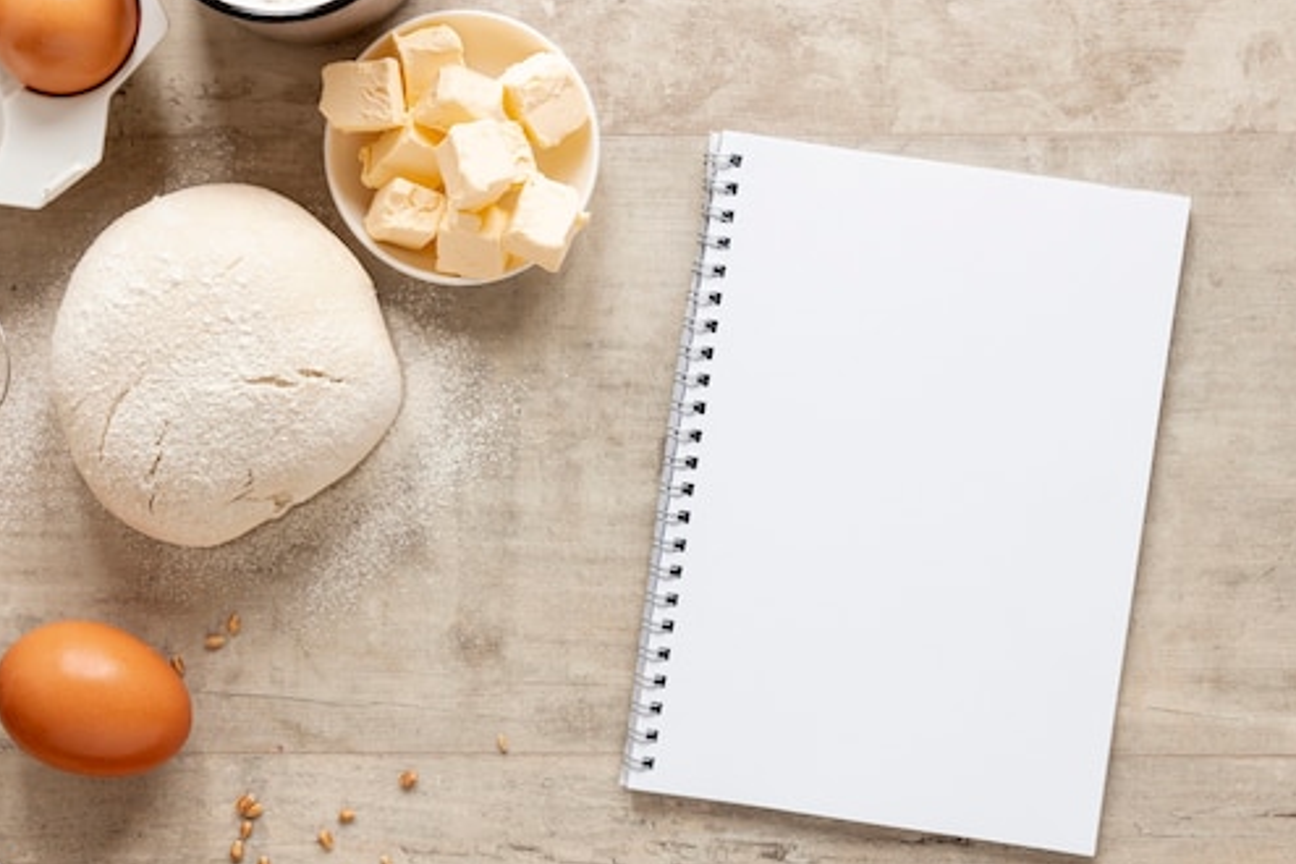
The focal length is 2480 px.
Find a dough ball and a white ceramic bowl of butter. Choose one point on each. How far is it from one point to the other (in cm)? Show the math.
Dough ball: at (218, 362), depth ~ 74.2 cm
White ceramic bowl of butter: at (485, 58), depth ~ 77.3 cm
Offset across the image ~ 12.4 cm
Depth offset = 77.3 - 74.2 = 3.1 cm
Total distance = sqrt(offset across the image**2 + depth offset**2) = sqrt(12.4**2 + 3.1**2) = 12.8 cm
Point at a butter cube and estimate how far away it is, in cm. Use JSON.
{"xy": [483, 161], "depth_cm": 73.3}
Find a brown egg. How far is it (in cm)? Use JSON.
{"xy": [92, 700], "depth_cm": 74.0}
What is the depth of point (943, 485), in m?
0.79
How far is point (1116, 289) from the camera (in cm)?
78.2
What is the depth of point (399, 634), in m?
0.79
